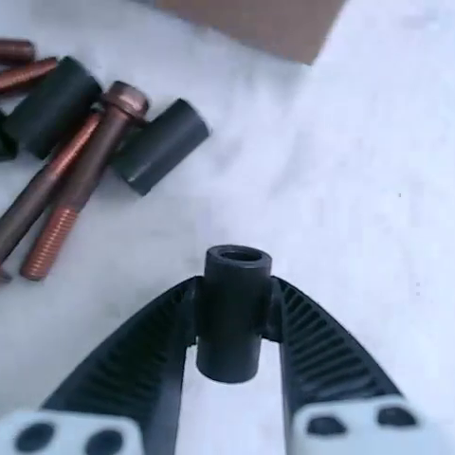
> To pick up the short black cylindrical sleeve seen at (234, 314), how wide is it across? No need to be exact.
roughly 2 centimetres
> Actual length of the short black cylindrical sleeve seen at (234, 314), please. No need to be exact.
roughly 4 centimetres
